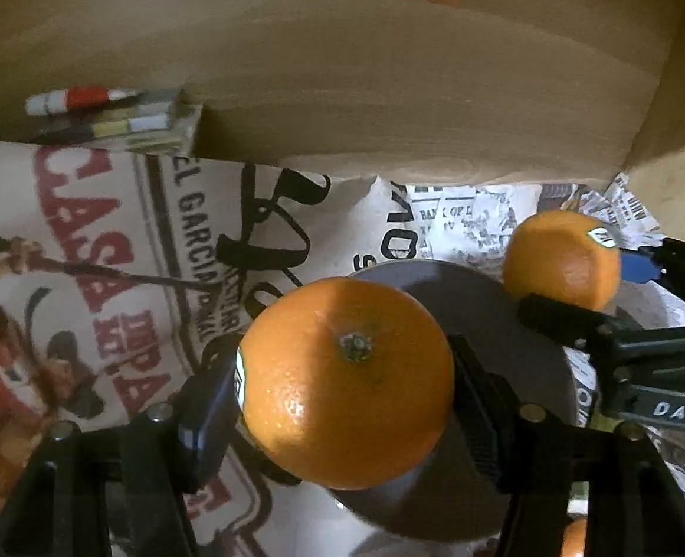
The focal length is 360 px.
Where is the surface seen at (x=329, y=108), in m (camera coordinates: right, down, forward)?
(-0.010, -0.125, 0.247)

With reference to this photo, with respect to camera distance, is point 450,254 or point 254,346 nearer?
point 254,346

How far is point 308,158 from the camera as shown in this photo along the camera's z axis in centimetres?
27.6

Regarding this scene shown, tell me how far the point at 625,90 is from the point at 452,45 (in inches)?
9.60

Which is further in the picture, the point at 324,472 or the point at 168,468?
the point at 324,472

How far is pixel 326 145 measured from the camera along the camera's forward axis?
0.890 feet

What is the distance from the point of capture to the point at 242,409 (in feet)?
0.307

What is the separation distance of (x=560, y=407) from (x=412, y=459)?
0.578 feet

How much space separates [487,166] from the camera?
326 millimetres

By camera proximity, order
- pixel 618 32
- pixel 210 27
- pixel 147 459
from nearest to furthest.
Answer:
pixel 147 459
pixel 210 27
pixel 618 32

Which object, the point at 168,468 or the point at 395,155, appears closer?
the point at 168,468

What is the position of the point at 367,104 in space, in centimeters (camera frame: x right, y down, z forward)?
(1.9, -13.1, 25.2)

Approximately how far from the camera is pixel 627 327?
11.2 cm

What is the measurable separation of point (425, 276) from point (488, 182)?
15.2 centimetres

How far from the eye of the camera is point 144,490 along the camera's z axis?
0.051 metres

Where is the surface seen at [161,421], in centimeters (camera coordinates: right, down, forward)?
(-4.0, 3.2, 6.9)

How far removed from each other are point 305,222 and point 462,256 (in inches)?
6.55

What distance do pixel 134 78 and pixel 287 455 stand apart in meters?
0.241

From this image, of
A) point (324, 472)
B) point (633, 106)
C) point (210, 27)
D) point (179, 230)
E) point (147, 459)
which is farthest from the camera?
point (633, 106)

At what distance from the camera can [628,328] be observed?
0.366 feet

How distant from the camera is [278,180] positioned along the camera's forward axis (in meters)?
0.187

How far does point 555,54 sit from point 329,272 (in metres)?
0.280

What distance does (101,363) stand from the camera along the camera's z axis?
0.553 feet
